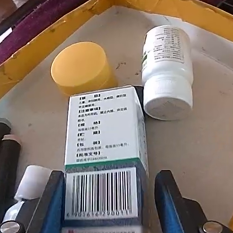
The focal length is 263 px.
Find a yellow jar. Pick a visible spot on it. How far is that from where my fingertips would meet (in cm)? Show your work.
Where the fingertips would meet: pixel (109, 184), depth: about 12.9 cm
Yellow jar: pixel (82, 74), depth: about 16.7 cm
Forward = object depth - fingertip depth = 16.7 - 12.9 = 3.8 cm
Right of the fingertips: about -1.7 cm
Down from the fingertips: about -6.1 cm
Distance = sqrt(forward^2 + right^2 + down^2) = sqrt(3.8^2 + (-1.7)^2 + (-6.1)^2) = 7.4 cm
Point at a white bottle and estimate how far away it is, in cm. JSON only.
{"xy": [168, 78], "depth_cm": 14.9}
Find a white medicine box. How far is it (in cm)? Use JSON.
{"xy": [104, 165], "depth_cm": 11.1}
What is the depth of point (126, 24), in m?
0.214
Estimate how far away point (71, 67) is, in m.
0.172
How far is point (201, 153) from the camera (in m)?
0.149
